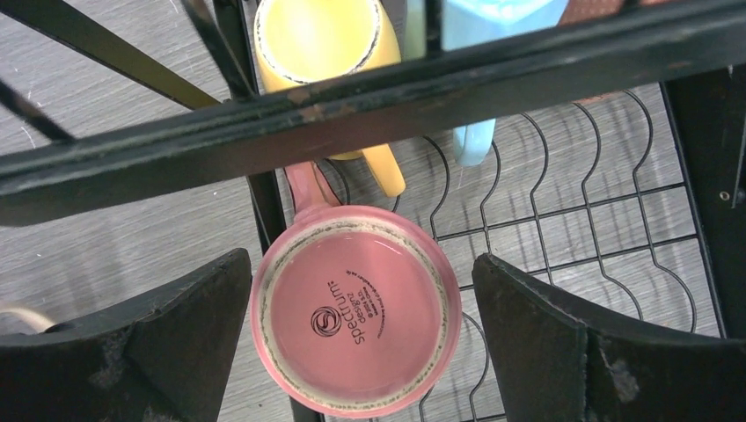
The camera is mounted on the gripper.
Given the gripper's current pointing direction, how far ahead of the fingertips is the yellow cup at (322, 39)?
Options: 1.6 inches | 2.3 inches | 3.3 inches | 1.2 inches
3.3 inches
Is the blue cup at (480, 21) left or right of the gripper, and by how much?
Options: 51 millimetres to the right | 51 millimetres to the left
51 millimetres to the right
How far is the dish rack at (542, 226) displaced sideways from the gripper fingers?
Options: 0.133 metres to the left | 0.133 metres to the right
0.133 metres to the right
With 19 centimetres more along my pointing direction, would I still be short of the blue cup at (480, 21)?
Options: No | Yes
No
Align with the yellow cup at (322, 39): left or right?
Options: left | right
left
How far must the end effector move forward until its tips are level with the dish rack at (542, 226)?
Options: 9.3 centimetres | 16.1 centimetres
9.3 centimetres
